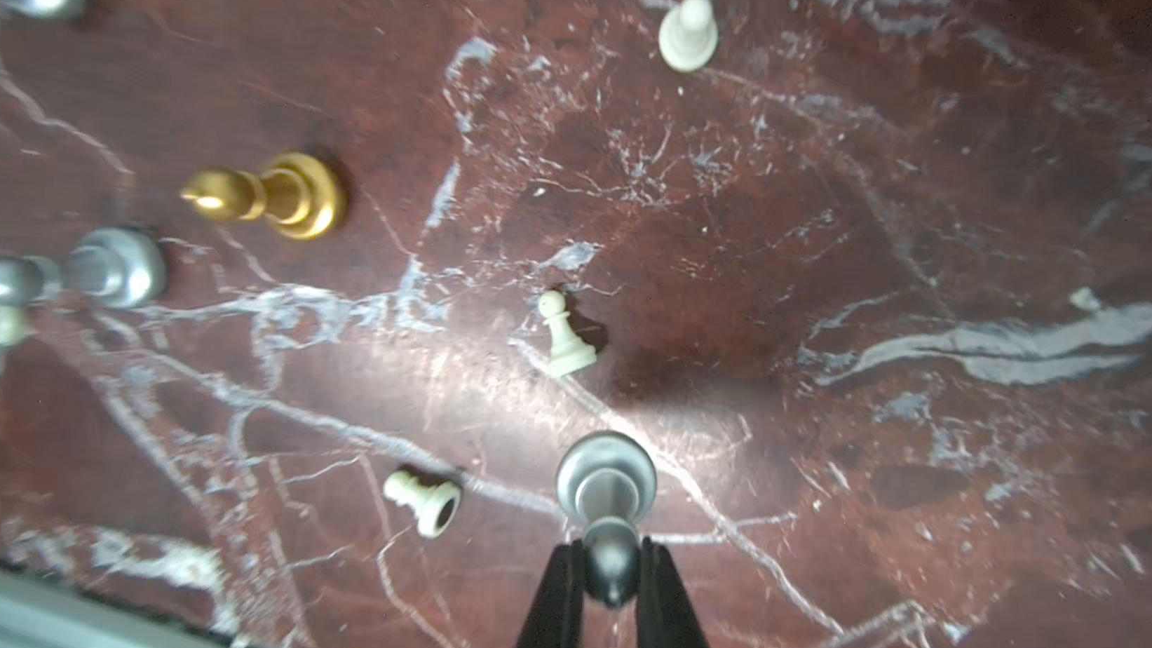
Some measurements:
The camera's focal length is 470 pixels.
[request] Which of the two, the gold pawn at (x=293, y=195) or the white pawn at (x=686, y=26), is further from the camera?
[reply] The gold pawn
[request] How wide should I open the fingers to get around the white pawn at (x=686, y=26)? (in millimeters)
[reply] 16 millimeters
